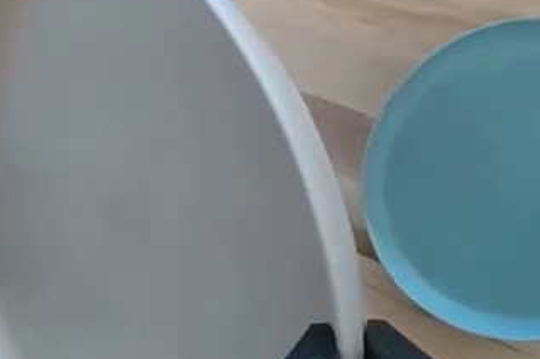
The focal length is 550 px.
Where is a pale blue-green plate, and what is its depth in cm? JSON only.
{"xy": [535, 156], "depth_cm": 32.9}
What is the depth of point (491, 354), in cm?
34.0
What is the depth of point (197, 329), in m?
0.149
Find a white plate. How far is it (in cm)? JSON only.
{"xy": [122, 166], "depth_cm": 15.3}
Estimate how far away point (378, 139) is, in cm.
36.0
